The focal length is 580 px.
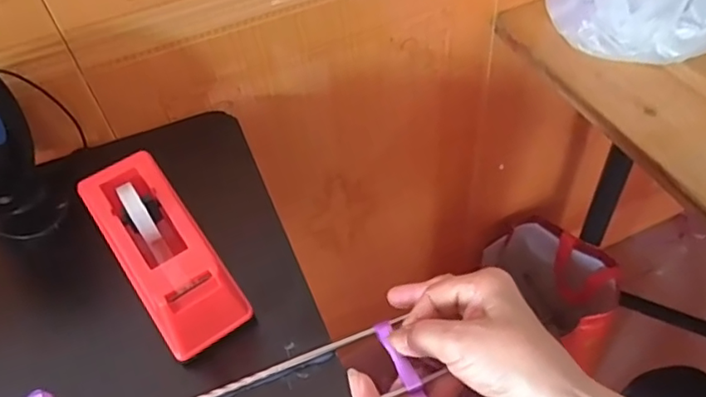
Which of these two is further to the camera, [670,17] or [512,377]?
[670,17]

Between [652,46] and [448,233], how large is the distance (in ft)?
1.54

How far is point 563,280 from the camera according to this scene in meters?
1.07

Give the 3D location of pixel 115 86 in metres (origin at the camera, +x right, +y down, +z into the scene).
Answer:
(-0.230, -0.108, 0.558)

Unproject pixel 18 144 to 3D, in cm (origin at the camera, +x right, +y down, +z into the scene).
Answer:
(-27.9, -4.5, 48.0)

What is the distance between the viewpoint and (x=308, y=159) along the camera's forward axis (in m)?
0.73

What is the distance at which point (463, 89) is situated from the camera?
76.2 cm

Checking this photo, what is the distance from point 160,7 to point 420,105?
0.35 meters

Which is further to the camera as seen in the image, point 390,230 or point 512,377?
point 390,230

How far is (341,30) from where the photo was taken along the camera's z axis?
2.031ft

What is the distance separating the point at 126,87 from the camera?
0.56 meters

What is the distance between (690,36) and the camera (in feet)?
1.87

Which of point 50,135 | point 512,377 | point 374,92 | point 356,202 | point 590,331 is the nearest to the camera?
point 512,377

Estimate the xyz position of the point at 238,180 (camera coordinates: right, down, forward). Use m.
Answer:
(-0.106, -0.017, 0.535)

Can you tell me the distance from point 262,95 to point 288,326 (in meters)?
0.30

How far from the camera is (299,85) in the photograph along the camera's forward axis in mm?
651

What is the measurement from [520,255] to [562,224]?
6.47 inches

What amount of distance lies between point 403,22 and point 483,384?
0.45 metres

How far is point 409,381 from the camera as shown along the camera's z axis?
1.233 ft

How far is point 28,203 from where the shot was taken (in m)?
0.50

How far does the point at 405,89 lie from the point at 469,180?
9.99 inches

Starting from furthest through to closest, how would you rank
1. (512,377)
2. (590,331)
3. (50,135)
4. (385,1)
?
(590,331), (385,1), (50,135), (512,377)

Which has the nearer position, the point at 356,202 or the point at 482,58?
the point at 482,58
